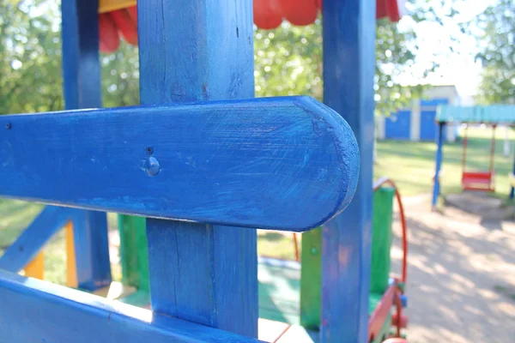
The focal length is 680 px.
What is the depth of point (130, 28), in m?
3.251
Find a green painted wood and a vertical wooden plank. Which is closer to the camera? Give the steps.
Green painted wood: at (381, 239), depth ≈ 310.7 cm
Vertical wooden plank: at (311, 279), depth ≈ 260.1 cm
Compare the depths: 260.1 < 310.7
Answer: vertical wooden plank
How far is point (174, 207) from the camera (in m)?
1.603
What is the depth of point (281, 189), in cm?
153.0
